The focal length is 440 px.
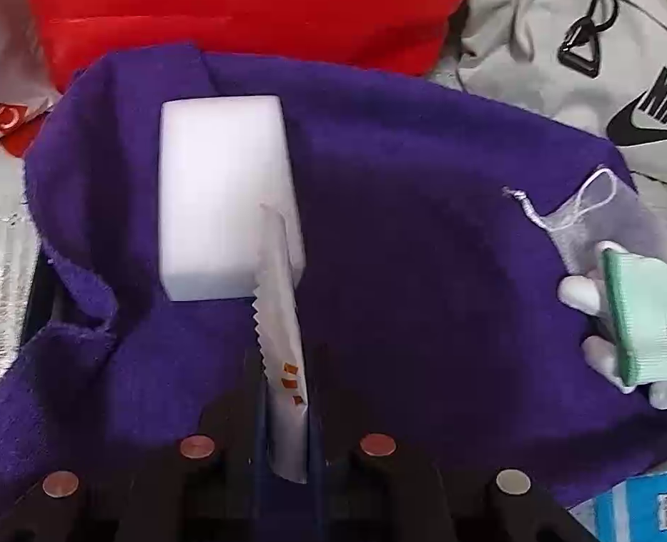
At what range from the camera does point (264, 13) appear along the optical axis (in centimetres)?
18.3

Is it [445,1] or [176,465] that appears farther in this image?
[445,1]

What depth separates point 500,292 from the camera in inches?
8.29

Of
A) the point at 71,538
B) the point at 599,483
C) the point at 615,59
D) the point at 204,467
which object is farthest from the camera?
the point at 615,59

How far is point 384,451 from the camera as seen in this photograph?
0.079 m

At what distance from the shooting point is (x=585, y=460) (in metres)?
0.173

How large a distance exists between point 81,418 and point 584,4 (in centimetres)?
34.1

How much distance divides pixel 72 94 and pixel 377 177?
152 millimetres

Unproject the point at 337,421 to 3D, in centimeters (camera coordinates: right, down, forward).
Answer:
(0.1, 3.2, 9.0)

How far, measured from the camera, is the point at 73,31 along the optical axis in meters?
0.164

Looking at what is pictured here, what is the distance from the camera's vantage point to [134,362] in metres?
0.148

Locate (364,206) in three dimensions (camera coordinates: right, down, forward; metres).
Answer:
(0.015, -0.031, 0.211)

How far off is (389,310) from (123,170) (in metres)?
0.131

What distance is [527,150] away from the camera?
0.812 ft

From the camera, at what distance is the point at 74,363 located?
12.5cm

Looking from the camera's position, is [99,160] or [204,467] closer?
[204,467]

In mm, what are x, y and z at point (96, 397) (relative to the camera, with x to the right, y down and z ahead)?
(-83, 46, 136)

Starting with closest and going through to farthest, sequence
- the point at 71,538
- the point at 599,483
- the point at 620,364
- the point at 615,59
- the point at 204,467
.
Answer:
the point at 71,538
the point at 204,467
the point at 599,483
the point at 620,364
the point at 615,59

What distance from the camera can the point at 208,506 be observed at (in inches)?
2.66

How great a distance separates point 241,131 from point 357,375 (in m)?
0.107

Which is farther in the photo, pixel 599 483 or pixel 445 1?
pixel 445 1

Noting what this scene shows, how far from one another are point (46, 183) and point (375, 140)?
163 mm

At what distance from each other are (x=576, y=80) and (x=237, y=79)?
210mm
